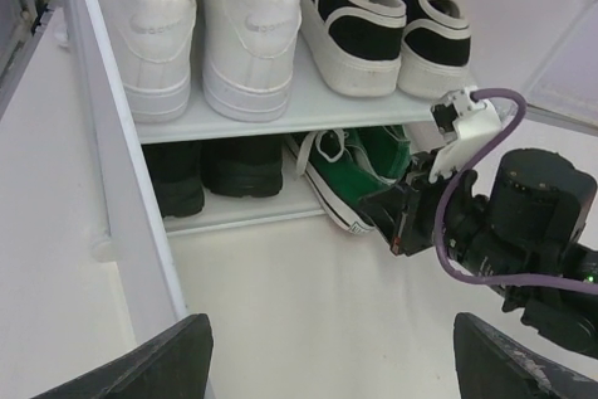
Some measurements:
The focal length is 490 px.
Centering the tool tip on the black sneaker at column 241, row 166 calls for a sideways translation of 9.2 cm to the left.
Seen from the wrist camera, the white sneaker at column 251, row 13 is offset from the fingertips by 5.5 cm to the left.
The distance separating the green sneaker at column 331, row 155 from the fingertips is 41.9 cm.
